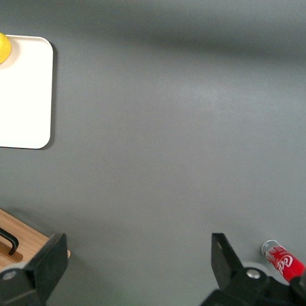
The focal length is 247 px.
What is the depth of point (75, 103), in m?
0.590
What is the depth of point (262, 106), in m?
0.601
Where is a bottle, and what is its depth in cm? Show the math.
Position in the image: (283, 260)
Opposite edges: (274, 267), (289, 252)
Apparent size = sqrt((289 - 274)^2 + (267 - 252)^2) = 21 px
Actual size: about 4.8 cm
Depth = focal length * actual size / apparent size = 247 * 4.8 / 21 = 56.5 cm
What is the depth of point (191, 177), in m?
0.609
